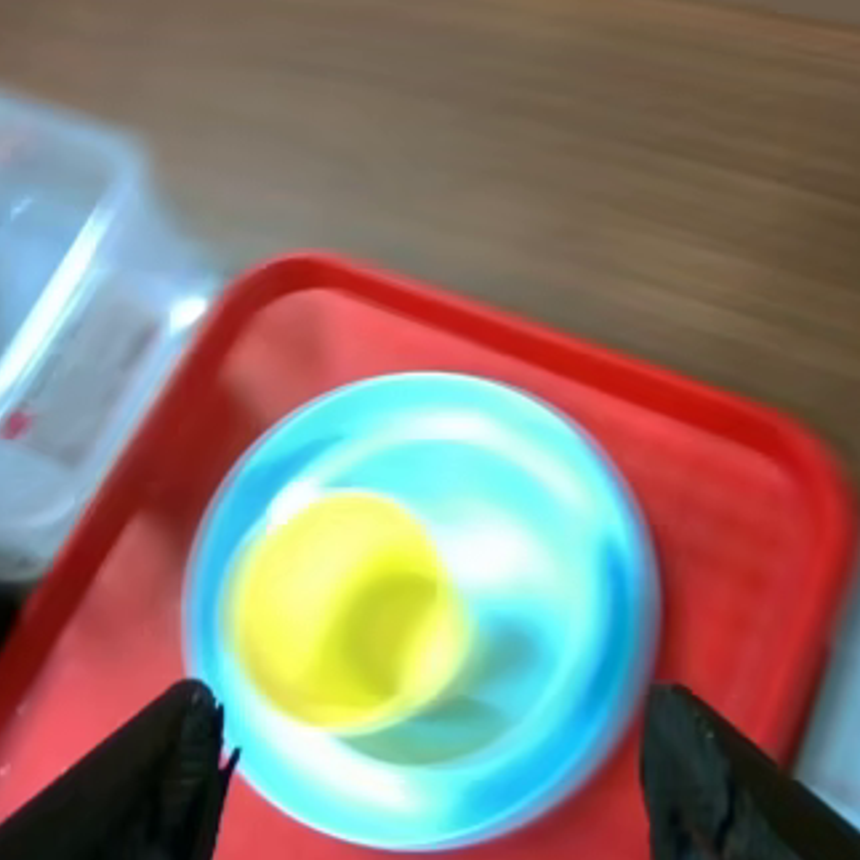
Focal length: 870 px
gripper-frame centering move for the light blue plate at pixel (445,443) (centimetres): 1 right, then 10 down
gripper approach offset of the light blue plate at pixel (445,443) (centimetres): 26
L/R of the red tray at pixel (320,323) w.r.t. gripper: left
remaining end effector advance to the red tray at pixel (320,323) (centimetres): 33
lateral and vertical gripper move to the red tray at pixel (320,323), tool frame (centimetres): 5 left, then 7 down
